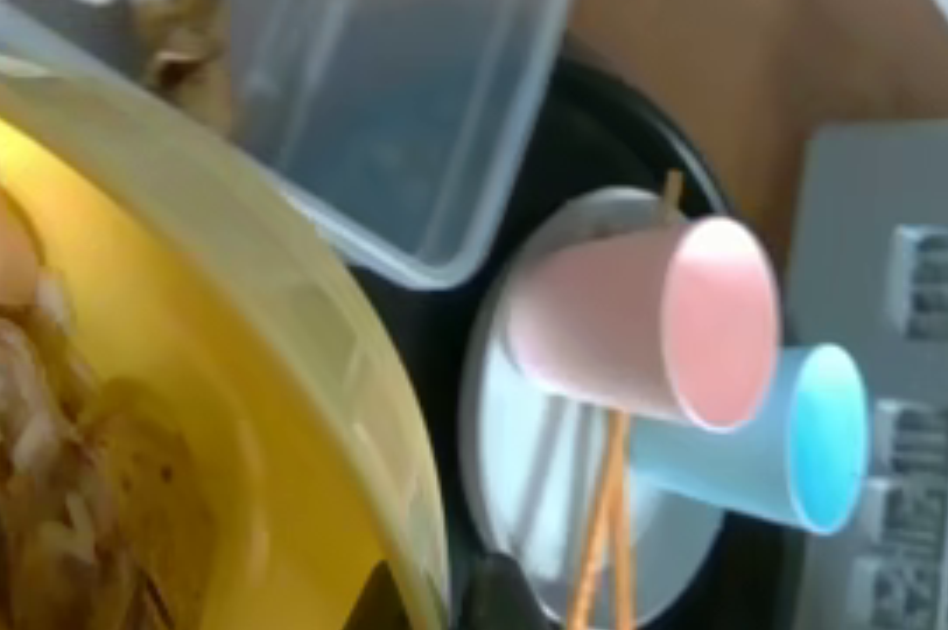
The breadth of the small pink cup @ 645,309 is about 2.6 inches.
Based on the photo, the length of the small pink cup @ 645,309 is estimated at 4.1 inches.
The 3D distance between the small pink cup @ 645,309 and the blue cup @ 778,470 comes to 4.3 inches.
